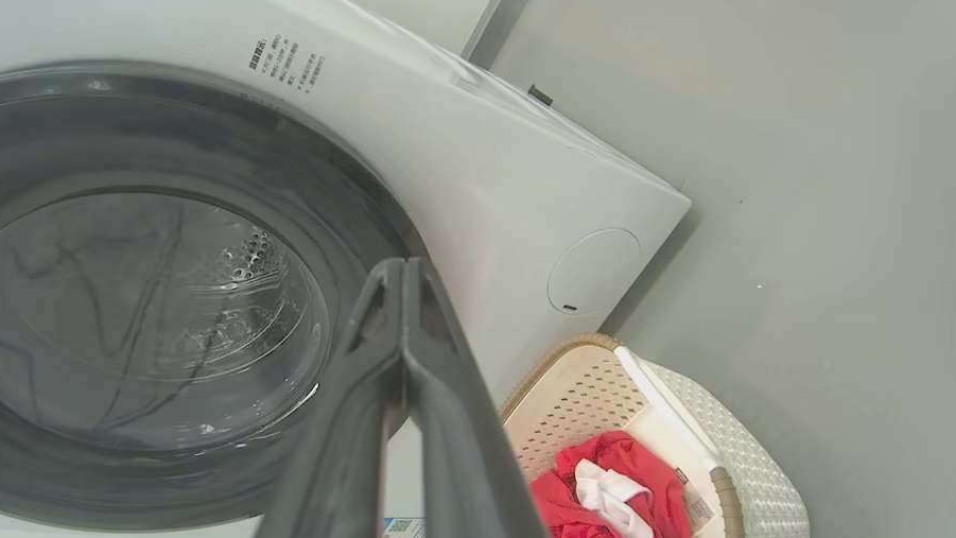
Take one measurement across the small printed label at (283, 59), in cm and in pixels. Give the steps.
True size ≈ 4.6 cm
Opposite edges: (254, 47), (319, 75)
Size in pixels = √((319 - 254)² + (75 - 47)²) = 71 px
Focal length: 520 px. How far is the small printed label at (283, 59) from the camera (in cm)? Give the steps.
Distance from the camera = focal length × true size / size in pixels = 520 × 4.6 / 71 = 33.7 cm
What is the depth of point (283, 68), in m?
0.362
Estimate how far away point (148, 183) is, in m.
0.375
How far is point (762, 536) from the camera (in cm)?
32.8
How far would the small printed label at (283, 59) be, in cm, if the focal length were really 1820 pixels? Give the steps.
Distance from the camera = focal length × true size / size in pixels = 1820 × 4.6 / 71 = 117.9 cm
